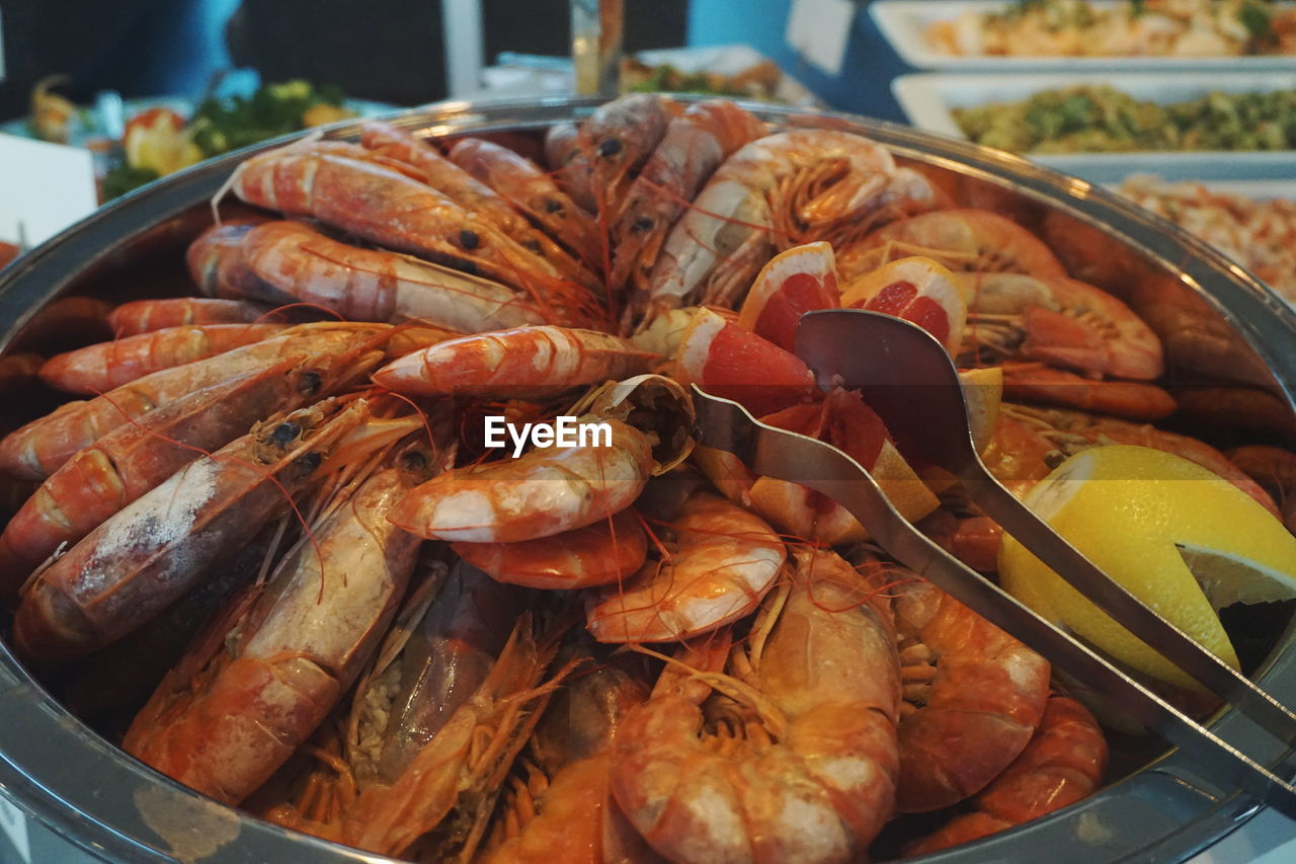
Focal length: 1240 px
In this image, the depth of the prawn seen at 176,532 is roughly 0.351 meters.
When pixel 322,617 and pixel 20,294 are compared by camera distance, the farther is pixel 20,294.
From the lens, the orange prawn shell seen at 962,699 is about 0.341 meters away.
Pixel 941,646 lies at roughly 0.360 meters from the camera.
